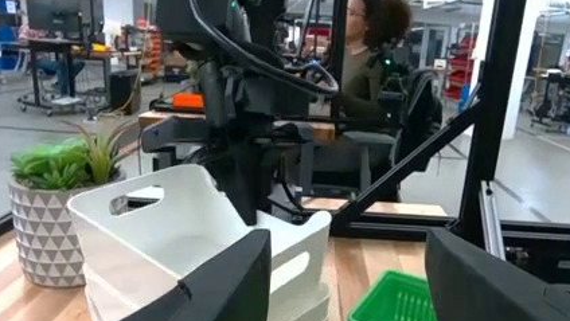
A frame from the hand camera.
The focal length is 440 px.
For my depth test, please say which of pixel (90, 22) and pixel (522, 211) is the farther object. Pixel (90, 22)
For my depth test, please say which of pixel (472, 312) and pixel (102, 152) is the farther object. Pixel (102, 152)
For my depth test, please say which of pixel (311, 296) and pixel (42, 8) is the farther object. Pixel (42, 8)
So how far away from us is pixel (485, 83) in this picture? About 64 cm
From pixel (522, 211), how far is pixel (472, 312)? About 340 cm
